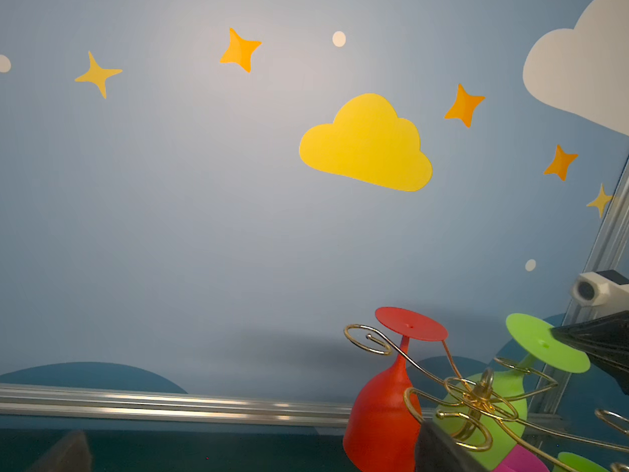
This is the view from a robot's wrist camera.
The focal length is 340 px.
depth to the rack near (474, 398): 13 in.
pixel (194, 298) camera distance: 21 in.
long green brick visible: No.
